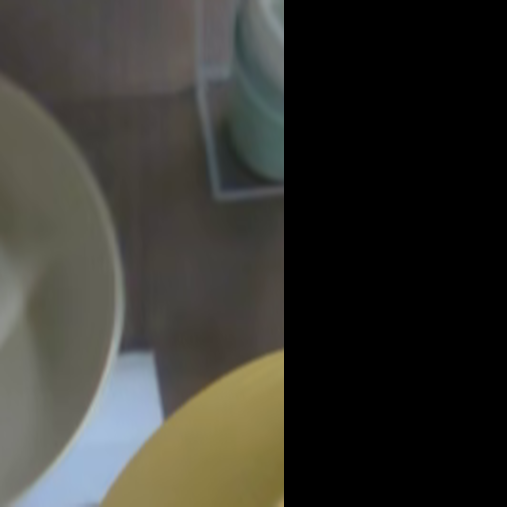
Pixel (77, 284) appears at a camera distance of 10.8 in.
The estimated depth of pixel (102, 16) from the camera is 13.9 in.
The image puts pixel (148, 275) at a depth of 12.7 in.
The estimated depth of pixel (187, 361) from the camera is 12.3 in.
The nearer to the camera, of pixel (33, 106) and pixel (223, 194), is pixel (33, 106).
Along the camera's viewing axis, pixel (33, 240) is 11.7 in out.
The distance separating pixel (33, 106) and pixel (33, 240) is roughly 2.6 in.
